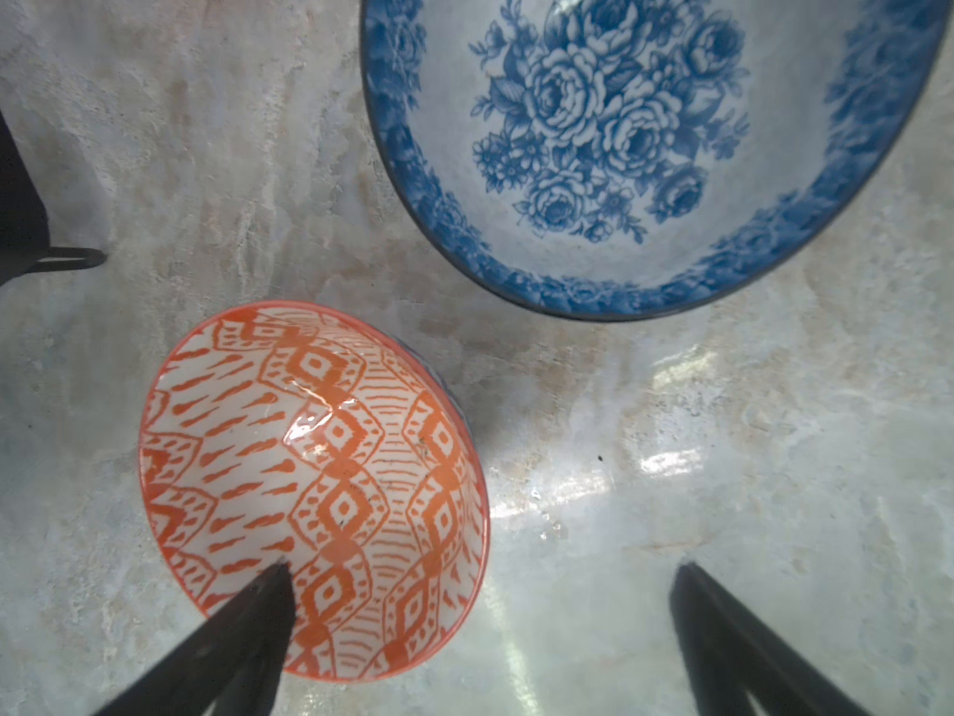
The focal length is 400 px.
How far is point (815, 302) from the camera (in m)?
0.136
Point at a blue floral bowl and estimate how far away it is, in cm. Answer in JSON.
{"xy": [622, 150], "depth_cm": 12.9}
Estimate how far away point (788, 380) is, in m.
0.142
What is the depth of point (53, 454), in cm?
21.6
